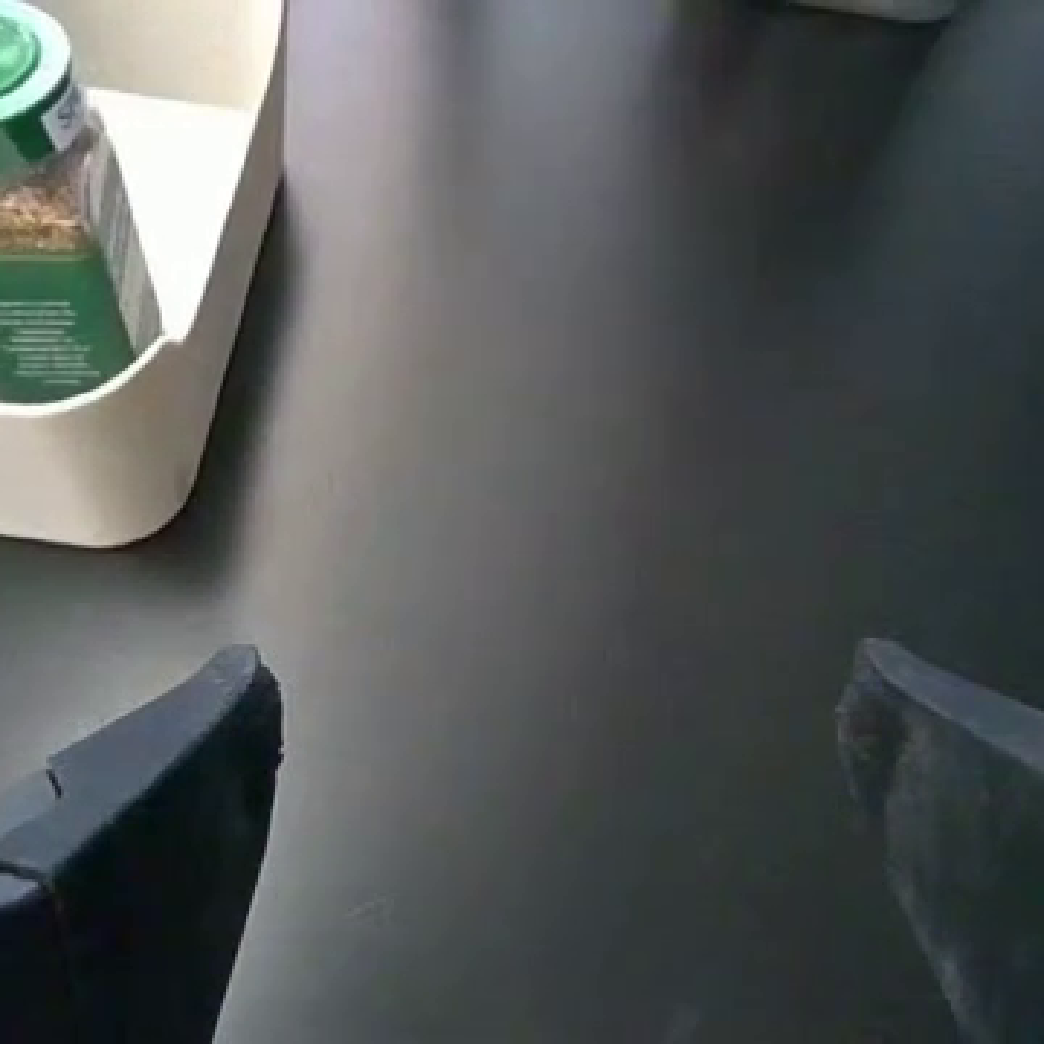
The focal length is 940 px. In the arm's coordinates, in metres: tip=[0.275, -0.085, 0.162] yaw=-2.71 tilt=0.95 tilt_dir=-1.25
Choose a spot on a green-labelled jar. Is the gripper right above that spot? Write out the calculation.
Green-labelled jar: pixel (15, 216)
Going straight down, the gripper lands at: (425, 942)
Offset right in the picture ~ -0.105 m
Offset up in the picture ~ 0.128 m
Picture right, in the arm's axes = (cos(yaw), sin(yaw)) = (cos(-2.71), sin(-2.71)) = (-0.908, -0.418)
Picture up, in the arm's axes = (-sin(yaw), cos(yaw)) = (0.418, -0.908)
Move = offset right * picture right + offset up * picture up = -0.105 * (-0.908, -0.418) + 0.128 * (0.418, -0.908) = (0.149, -0.072) m
Goal = tip + move = (0.275, -0.085) + (0.149, -0.072) = (0.424, -0.157) m
Length of the move = sqrt(0.149**2 + (-0.072)**2) = 0.165 m
Lined up (within 0.02 m)? 0.165 >= 0.02, so no
